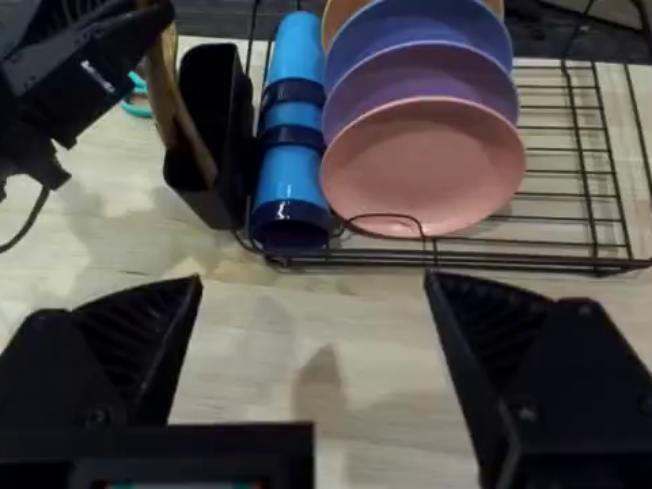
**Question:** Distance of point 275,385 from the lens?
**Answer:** Roughly 0.479m.

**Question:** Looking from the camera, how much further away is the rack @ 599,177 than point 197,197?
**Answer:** Roughly 0.133m farther from the camera.

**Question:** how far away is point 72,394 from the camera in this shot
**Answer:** 0.116m, roughly.

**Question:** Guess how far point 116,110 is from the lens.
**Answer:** Somewhere near 0.589m.

